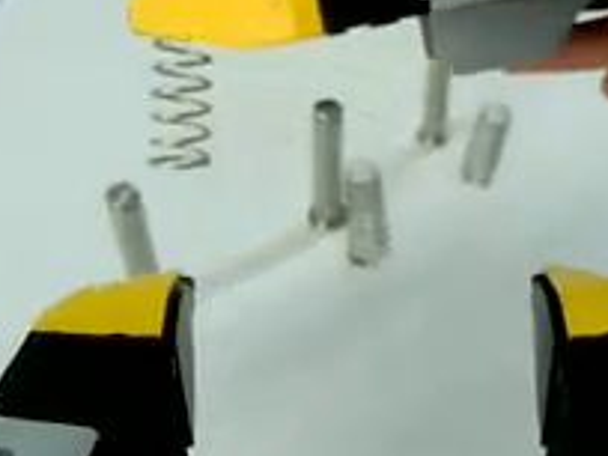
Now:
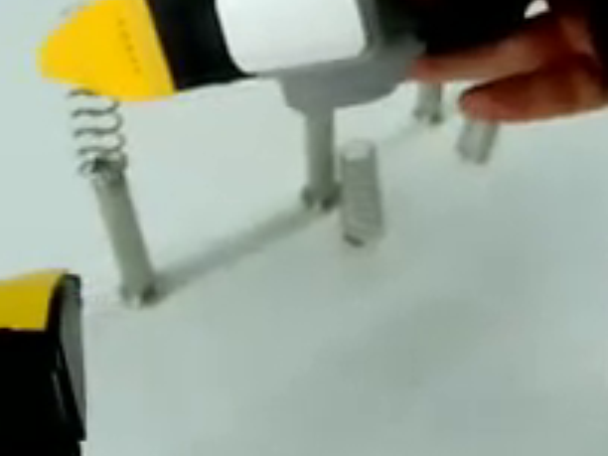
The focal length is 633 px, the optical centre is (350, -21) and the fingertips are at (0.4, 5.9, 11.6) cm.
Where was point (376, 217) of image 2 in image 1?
[380, 237]
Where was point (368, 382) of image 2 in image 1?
[363, 398]
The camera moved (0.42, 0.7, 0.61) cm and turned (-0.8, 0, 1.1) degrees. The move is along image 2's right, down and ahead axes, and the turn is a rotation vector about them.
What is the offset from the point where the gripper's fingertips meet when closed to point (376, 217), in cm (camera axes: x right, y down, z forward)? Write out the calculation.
In image 1: (380, 237)
Lens distortion: too large to triangulate
Depth ≈ 23.4 cm
Right of the camera ≈ 1.0 cm
Down from the camera ≈ 9.3 cm
Offset = (right, down, depth) - fingertips = (1.0, 9.3, 23.4) - (0.4, 5.9, 11.6) = (0.6, 3.4, 11.8) cm
Would closing now pinch that exact spot? no
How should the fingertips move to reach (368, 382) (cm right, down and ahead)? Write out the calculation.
In image 1: (363, 398)
Lens distortion: too large to triangulate
Depth ≈ 16.8 cm
Right of the camera ≈ 0.5 cm
Down from the camera ≈ 12.6 cm
Offset = (right, down, depth) - fingertips = (0.5, 12.6, 16.8) - (0.4, 5.9, 11.6) = (0.1, 6.7, 5.2) cm
Would closing now pinch that exact spot? no
